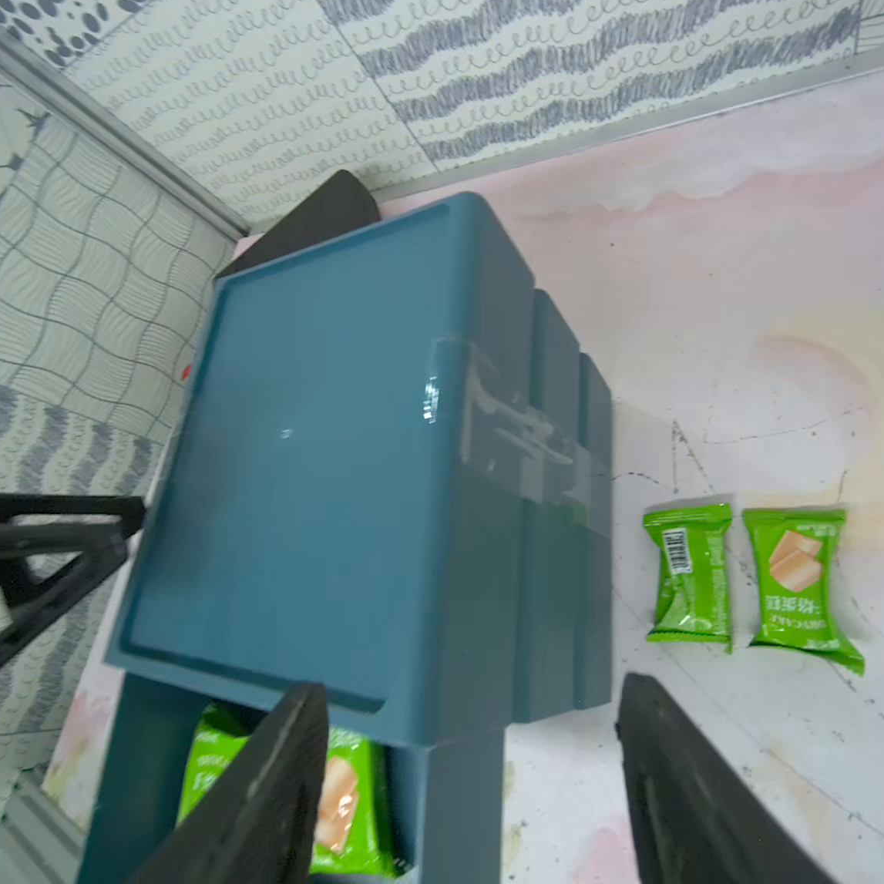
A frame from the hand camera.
Can you see if the green cookie packet at (794,535) is left of the fingertips?
Answer: Nope
In the approach direction, what's the distance between the fingertips and the green cookie packet at (794,535) in millimeters? Reply in plain English.
Answer: Approximately 181 mm.
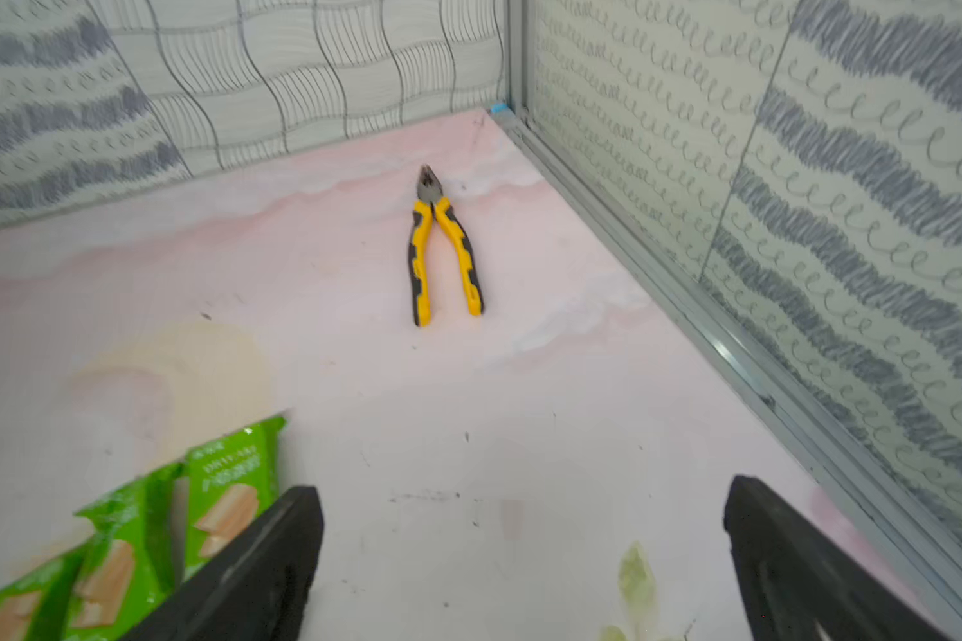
Can you see if the green wrapper at (123,584) is left of the fingertips?
Answer: Yep
In the approach direction, what's the distance between the fingertips and the packet at (12,622) in millimeters? Reply in plain English.
Answer: Approximately 40 mm.
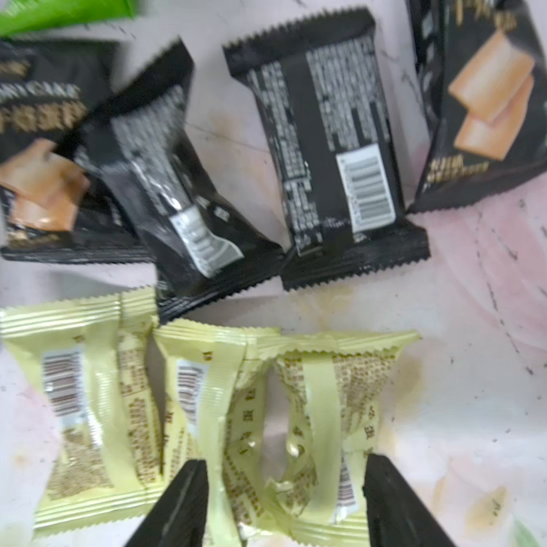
Can you see if the green wrapper is left of the fingertips?
Answer: Yep
In the approach direction, what's the distance between the fingertips and the packet at (305,65) in millimeters? Reply in plain English.
Answer: Approximately 72 mm.
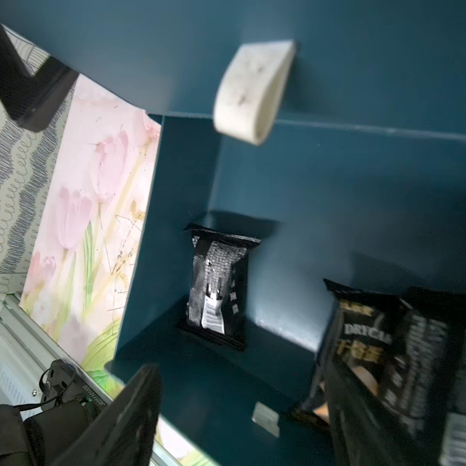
In the approach direction, what's the distance between the fingertips and the small white handle in millimeters? Reply in plain English.
Answer: Approximately 7 mm.
